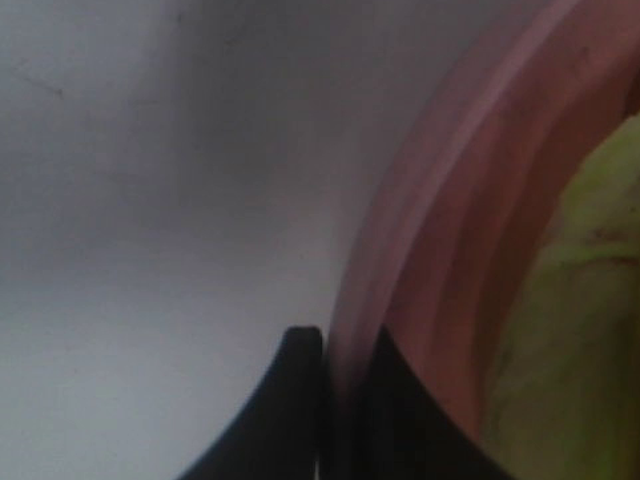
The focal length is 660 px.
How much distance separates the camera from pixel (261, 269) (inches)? 7 in
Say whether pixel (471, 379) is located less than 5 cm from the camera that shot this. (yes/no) No
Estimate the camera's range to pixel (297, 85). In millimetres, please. 162 mm
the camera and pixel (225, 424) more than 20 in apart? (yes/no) No
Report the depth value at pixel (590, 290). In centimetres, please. 12 cm
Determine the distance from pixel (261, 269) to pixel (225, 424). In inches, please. 2 in
